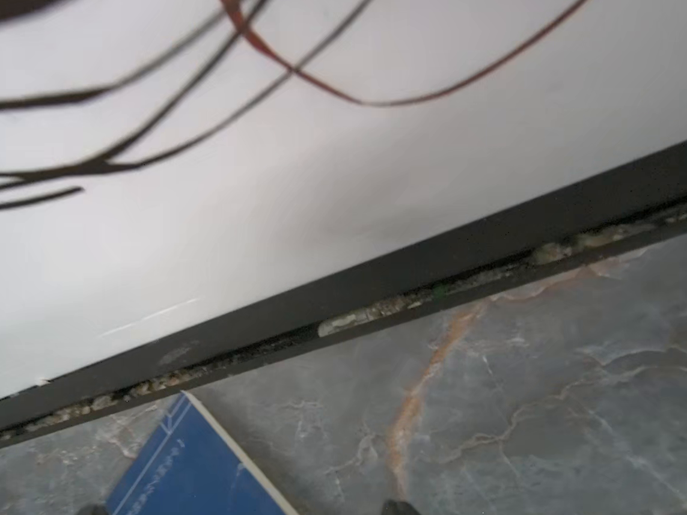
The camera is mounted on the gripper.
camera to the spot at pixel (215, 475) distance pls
17.0 cm
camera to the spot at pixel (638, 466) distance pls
15.3 cm
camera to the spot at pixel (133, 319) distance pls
21.3 cm
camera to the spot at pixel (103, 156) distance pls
12.8 cm
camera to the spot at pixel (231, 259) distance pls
19.0 cm
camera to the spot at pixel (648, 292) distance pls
17.4 cm
